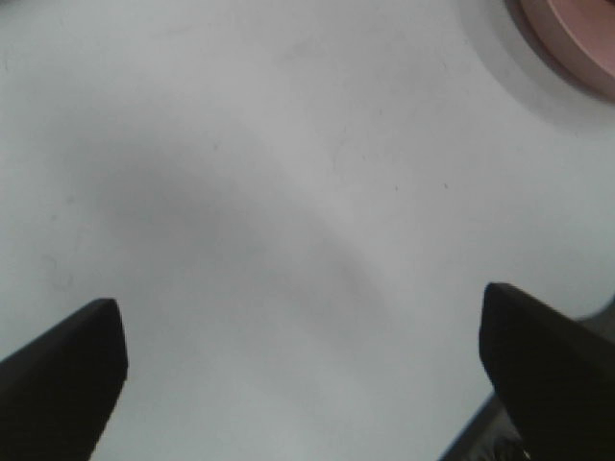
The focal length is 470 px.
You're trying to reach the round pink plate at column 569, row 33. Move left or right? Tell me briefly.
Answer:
Going by the photo, right.
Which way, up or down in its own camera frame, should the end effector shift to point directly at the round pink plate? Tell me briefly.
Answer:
Up, in the image.
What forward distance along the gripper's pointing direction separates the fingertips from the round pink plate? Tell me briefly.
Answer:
Around 22.1 cm forward.
